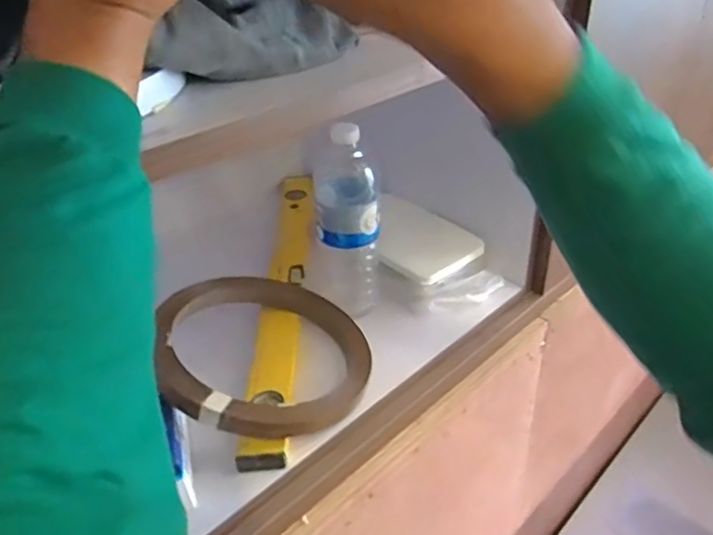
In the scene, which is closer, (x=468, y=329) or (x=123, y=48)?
(x=123, y=48)

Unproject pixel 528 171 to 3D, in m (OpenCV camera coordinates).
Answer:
(0.080, -0.045, 0.269)

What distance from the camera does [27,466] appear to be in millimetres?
234

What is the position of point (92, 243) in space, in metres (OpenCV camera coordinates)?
(-0.121, -0.011, 0.289)

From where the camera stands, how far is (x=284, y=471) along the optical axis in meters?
0.598

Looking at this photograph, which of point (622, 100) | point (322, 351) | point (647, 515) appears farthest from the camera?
point (647, 515)

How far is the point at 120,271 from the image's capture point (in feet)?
0.997

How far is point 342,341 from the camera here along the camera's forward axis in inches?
29.15

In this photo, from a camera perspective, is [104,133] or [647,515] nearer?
[104,133]

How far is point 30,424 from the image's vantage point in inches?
9.51

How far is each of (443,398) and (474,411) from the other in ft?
0.234

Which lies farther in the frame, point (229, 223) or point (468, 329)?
point (229, 223)

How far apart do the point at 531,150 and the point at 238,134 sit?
2.655 ft

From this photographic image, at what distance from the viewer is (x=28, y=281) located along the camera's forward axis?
0.260m

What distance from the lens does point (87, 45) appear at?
1.044 feet

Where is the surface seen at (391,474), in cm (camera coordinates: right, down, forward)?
(4.1, 23.9, 68.3)

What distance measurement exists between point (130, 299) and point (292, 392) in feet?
1.220

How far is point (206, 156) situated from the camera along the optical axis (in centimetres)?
98.5

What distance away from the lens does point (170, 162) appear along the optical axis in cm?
94.7

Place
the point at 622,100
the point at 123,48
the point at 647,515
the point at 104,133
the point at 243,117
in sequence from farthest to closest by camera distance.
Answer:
the point at 647,515 → the point at 243,117 → the point at 123,48 → the point at 104,133 → the point at 622,100

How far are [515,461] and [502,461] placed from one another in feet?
0.165

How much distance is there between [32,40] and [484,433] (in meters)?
0.709

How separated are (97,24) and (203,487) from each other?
0.429 m
